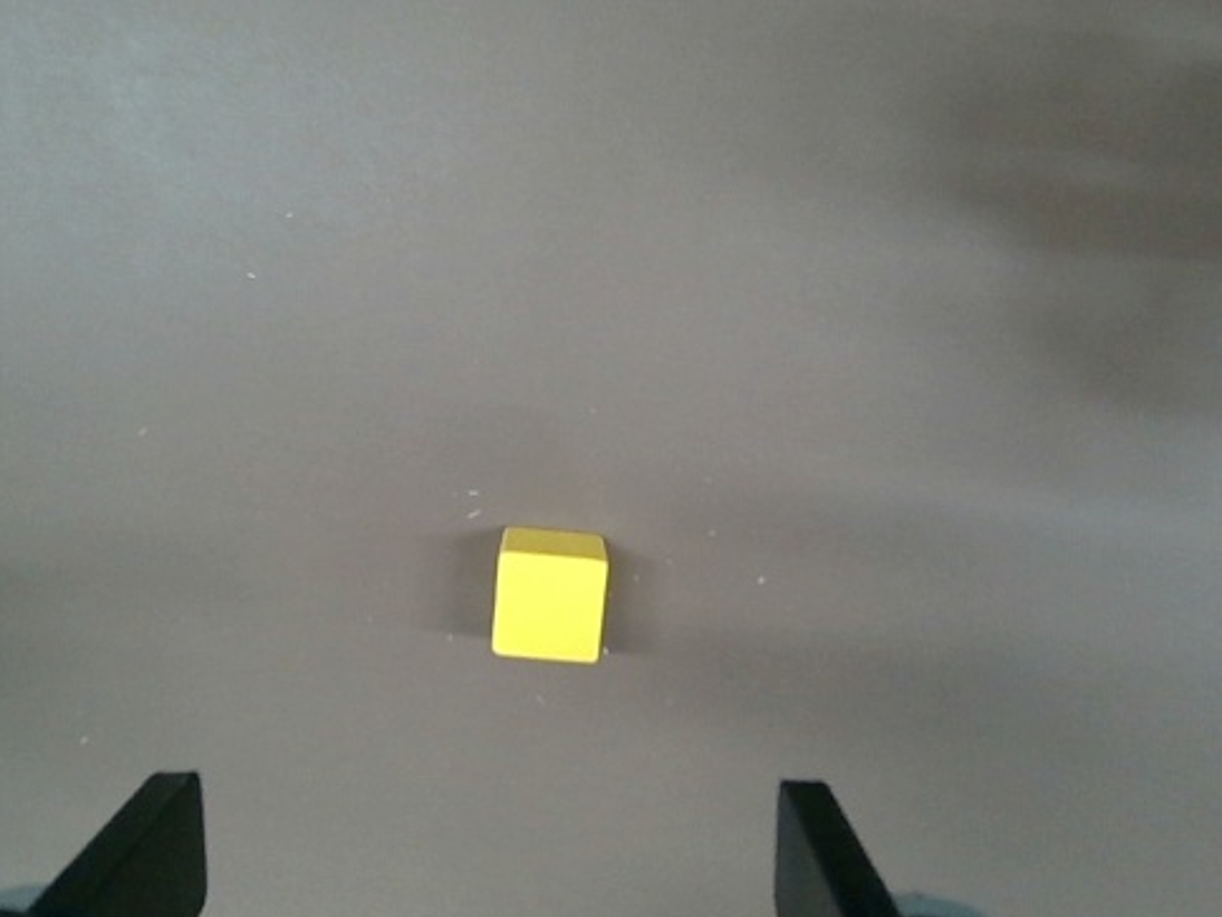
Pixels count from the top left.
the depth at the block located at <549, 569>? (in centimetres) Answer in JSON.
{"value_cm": 45.2}

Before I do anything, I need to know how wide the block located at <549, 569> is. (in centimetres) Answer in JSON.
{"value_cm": 5.0}

